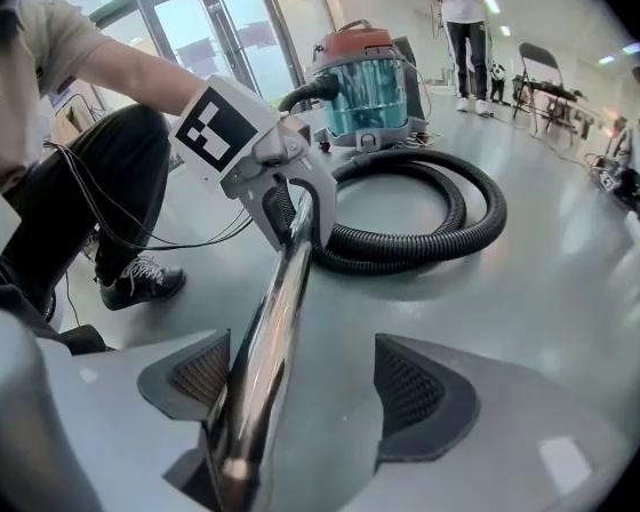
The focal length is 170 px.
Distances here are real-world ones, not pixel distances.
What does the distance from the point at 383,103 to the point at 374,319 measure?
583 millimetres

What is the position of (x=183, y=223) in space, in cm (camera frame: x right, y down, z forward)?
(-57.4, -13.5, 59.3)

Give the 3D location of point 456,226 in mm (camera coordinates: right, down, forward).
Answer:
(243, -49, 265)

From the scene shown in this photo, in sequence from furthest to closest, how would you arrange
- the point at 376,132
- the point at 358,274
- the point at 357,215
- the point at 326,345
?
the point at 376,132
the point at 357,215
the point at 358,274
the point at 326,345

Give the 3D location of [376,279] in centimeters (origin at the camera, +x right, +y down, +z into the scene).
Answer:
(8.9, 3.7, 26.8)

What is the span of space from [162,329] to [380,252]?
0.470 metres

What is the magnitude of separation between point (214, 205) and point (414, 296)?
72.7 cm

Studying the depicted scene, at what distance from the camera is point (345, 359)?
8.09 inches

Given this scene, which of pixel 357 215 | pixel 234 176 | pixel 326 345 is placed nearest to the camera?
pixel 234 176

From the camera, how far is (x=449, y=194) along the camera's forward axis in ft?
1.033

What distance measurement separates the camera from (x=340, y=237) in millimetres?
284

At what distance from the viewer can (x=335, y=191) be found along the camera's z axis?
175 millimetres

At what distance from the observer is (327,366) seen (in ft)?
0.669

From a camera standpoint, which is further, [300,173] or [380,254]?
[380,254]

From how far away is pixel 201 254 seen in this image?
415 mm

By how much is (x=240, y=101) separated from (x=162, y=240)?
0.735m

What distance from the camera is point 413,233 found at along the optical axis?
0.304m

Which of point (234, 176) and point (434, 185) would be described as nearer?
point (234, 176)

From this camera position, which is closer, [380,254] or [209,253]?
[380,254]

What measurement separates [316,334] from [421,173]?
1.513 feet

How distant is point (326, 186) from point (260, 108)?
3.80 inches

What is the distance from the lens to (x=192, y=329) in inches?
10.67

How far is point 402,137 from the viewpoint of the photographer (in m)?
0.493
